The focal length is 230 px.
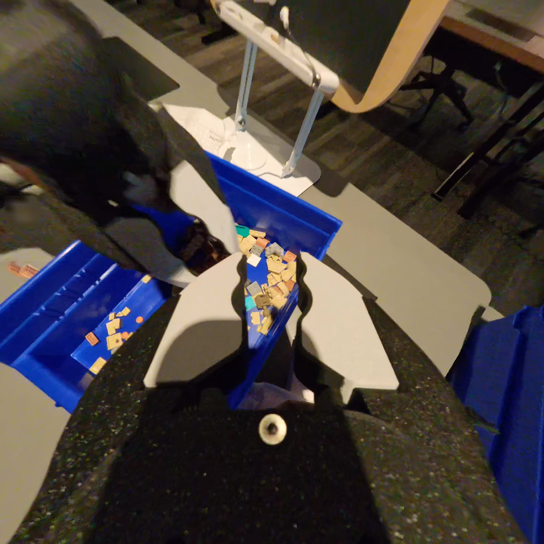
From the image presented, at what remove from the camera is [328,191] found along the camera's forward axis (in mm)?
400

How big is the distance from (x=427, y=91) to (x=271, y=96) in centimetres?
133.4

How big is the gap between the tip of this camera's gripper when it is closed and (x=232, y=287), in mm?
52

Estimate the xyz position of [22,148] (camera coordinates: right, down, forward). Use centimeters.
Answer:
(-6.7, -3.3, 6.1)

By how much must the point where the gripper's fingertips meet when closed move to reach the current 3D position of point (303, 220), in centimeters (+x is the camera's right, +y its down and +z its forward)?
(3.8, -5.3, 13.0)

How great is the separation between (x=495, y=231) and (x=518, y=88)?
30.36 inches

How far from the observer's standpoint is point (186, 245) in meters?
0.333

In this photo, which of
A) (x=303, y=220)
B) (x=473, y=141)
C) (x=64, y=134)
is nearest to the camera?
(x=64, y=134)

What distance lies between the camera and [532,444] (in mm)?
175

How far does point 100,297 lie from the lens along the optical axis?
26.8 centimetres

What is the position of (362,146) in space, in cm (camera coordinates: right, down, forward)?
(63.3, -87.4, 159.5)

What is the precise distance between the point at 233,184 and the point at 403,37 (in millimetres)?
209

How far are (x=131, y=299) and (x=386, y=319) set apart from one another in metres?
0.313

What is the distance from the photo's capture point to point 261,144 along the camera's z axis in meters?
0.426

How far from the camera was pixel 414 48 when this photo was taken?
0.195 metres

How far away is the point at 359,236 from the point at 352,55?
219 mm

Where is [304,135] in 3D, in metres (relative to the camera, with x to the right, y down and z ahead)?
(0.048, -0.204, 0.339)

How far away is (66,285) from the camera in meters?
0.227

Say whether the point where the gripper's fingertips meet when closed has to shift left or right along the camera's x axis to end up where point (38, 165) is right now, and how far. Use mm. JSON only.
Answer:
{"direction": "left", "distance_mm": 120}

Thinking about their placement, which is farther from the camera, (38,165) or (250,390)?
(250,390)

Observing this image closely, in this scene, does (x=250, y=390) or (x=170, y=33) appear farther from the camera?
(x=170, y=33)

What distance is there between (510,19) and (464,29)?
0.220 meters

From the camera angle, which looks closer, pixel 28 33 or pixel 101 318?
pixel 28 33

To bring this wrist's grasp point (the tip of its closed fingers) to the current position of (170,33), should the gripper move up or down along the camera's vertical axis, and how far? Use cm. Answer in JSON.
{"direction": "up", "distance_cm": 209.7}

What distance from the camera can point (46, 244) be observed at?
32.4 centimetres

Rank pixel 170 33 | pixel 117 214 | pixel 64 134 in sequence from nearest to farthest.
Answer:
1. pixel 64 134
2. pixel 117 214
3. pixel 170 33

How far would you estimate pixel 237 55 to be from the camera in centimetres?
195.3
